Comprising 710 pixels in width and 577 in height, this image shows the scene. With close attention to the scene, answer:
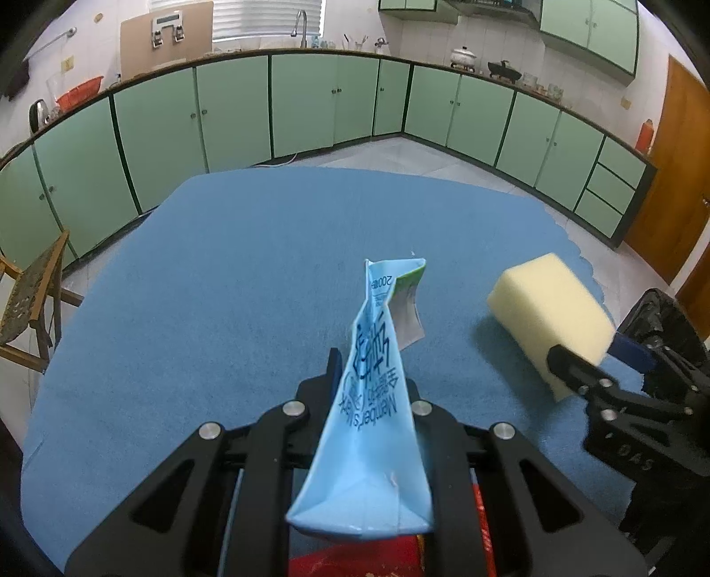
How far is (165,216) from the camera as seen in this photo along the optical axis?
0.259m

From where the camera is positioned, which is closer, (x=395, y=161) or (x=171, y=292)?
(x=171, y=292)

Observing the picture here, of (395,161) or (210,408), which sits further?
(395,161)

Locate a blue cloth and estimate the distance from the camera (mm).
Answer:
(222, 284), 195 mm

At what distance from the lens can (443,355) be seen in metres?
0.168

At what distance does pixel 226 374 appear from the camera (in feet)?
0.480

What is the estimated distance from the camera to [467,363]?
0.164 m

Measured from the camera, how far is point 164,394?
130mm

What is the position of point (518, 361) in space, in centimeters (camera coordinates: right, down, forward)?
(11.3, 5.0, 16.5)

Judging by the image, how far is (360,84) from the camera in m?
1.559

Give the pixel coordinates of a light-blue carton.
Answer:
[373, 400]

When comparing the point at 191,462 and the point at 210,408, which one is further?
the point at 210,408

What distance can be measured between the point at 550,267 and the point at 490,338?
70 millimetres

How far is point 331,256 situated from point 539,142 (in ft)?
6.821

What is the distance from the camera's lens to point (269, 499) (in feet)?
0.143

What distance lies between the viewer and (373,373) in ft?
0.264

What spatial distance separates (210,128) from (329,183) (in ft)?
4.233

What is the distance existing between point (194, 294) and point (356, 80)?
78.38 inches

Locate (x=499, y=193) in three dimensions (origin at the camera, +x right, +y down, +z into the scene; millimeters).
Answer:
(210, -144, 347)
